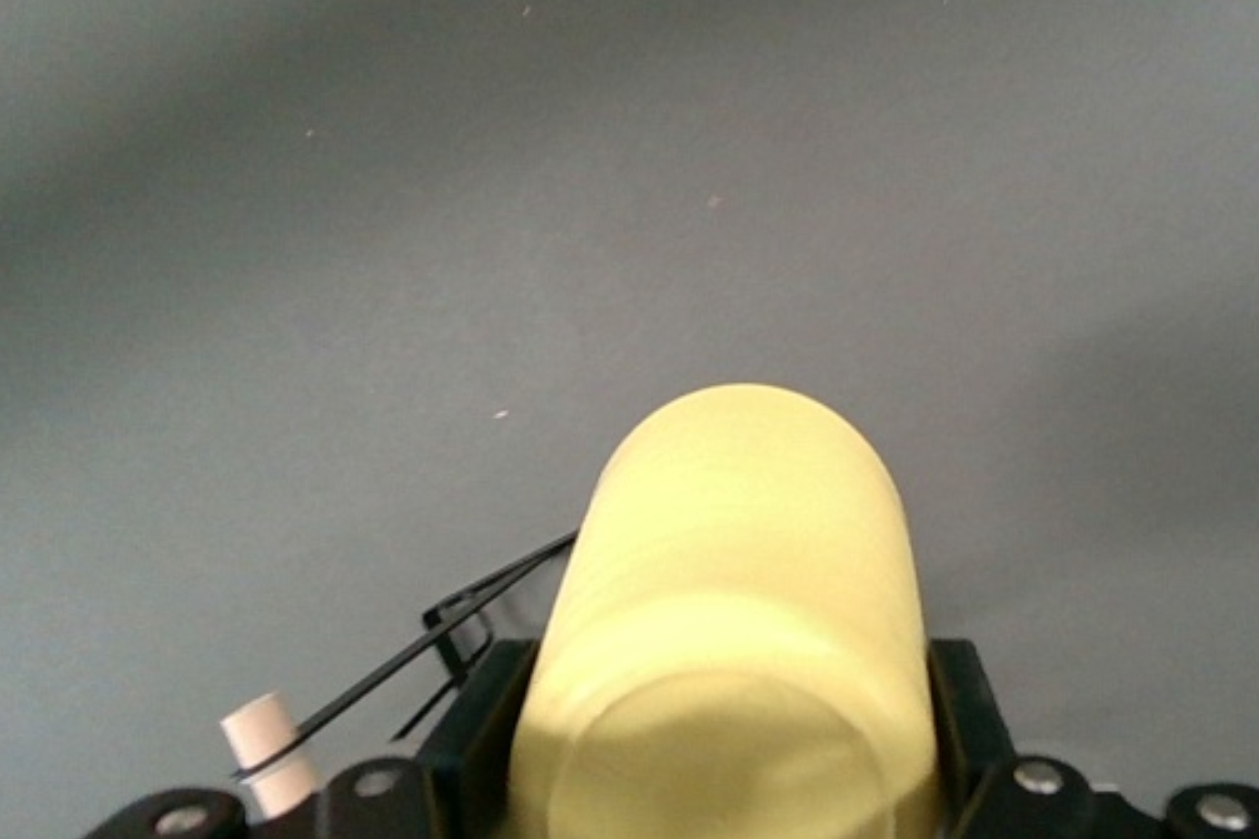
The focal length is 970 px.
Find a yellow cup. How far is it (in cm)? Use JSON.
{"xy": [724, 765], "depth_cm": 12.1}
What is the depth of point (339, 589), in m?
0.441
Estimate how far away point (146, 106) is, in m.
0.436
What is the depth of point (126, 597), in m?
0.465
